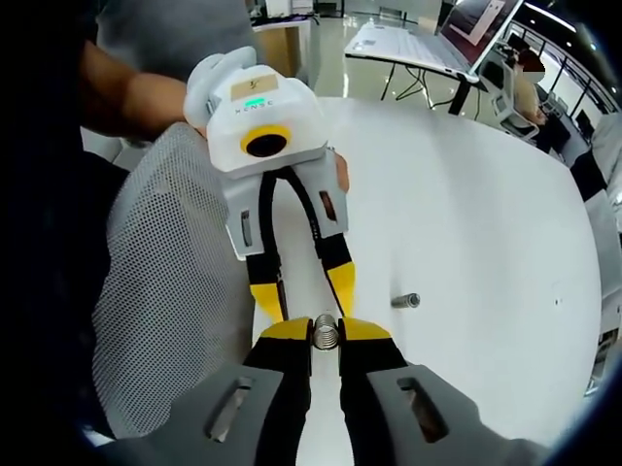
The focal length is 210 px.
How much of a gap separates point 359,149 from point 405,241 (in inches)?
6.84

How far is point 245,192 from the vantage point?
143 millimetres

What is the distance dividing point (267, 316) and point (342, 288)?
0.433 ft

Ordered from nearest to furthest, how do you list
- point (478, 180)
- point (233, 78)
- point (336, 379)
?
point (233, 78) → point (336, 379) → point (478, 180)

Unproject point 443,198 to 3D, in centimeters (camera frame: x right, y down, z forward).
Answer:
(19.9, -4.7, 28.5)

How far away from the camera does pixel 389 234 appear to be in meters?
0.265

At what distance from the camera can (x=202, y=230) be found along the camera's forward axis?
0.202 metres

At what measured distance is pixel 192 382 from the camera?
146 millimetres

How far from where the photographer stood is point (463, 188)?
293mm

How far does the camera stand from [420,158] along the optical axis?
1.053ft

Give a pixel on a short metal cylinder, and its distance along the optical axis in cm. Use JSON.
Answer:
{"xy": [406, 302], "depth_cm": 18.2}

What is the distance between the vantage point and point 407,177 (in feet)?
0.997

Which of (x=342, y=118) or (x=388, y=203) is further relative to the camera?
(x=342, y=118)

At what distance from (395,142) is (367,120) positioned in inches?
3.02

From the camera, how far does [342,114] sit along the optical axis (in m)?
0.378

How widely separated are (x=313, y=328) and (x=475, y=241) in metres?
0.289

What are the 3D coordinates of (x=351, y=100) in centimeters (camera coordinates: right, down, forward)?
(7.3, -29.1, 40.2)

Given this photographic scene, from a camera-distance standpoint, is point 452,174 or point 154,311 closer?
point 154,311
